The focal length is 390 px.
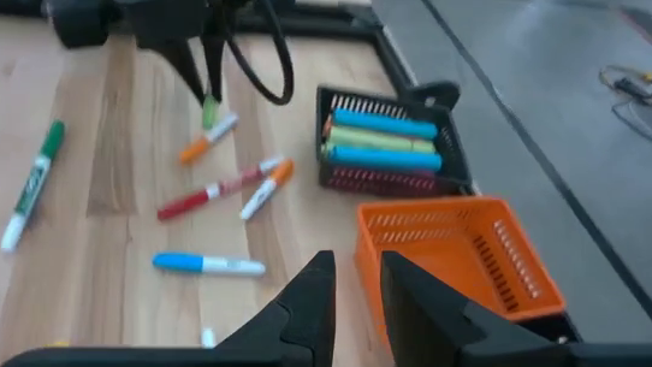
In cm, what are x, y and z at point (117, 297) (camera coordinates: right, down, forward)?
(-15.7, 8.6, 28.6)

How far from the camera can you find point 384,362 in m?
0.303

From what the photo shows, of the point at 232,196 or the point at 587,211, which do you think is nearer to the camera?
the point at 232,196

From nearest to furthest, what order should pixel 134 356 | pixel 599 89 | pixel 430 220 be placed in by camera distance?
1. pixel 134 356
2. pixel 430 220
3. pixel 599 89

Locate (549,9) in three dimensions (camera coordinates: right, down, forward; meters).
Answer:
(1.860, -1.454, 3.300)

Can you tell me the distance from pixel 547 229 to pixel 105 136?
1.774m

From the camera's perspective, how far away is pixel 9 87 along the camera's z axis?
0.387 meters

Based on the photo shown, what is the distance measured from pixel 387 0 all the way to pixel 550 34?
1.321 meters

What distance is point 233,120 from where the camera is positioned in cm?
42.2

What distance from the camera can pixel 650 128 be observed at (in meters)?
2.417

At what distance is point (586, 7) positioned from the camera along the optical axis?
137.93 inches

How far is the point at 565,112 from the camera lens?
232.7cm

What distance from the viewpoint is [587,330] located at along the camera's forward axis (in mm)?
1401

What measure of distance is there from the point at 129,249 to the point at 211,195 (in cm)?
8.4

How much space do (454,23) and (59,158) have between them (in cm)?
283.4

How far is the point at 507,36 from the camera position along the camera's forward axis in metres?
2.790

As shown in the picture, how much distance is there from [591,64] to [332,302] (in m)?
3.445

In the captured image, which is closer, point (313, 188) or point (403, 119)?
point (313, 188)

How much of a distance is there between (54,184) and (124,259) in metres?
0.099

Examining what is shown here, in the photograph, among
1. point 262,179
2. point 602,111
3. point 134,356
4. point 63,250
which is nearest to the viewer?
point 134,356

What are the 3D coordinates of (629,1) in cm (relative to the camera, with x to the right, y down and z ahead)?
(292.4, -174.8, 382.5)

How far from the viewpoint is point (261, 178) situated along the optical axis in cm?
39.0
